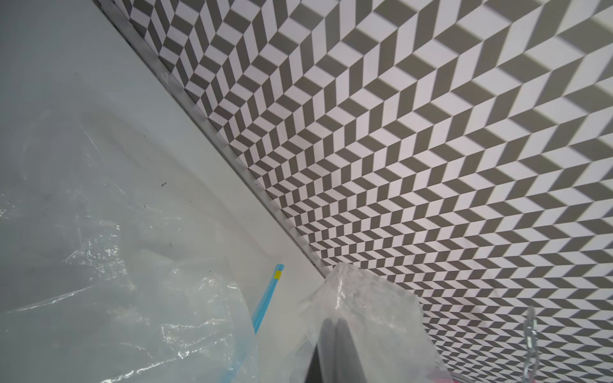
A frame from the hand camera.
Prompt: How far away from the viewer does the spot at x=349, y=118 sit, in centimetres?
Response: 28.7 centimetres.

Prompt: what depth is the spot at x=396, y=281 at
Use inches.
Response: That's 18.0 inches.

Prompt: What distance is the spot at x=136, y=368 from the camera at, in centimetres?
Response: Looks like 23.8 centimetres.

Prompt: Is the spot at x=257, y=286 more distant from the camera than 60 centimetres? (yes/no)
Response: No.

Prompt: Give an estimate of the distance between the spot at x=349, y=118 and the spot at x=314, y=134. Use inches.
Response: That's roughly 2.3 inches.

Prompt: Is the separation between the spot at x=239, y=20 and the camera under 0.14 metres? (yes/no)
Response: No.

